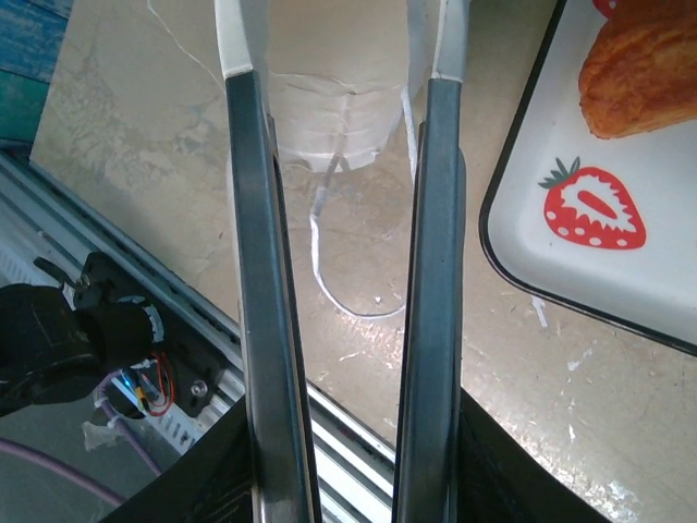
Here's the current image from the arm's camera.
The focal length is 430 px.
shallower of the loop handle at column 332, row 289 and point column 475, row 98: point column 475, row 98
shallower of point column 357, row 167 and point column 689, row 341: point column 689, row 341
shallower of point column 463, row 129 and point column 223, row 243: point column 463, row 129
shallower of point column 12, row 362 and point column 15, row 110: point column 12, row 362
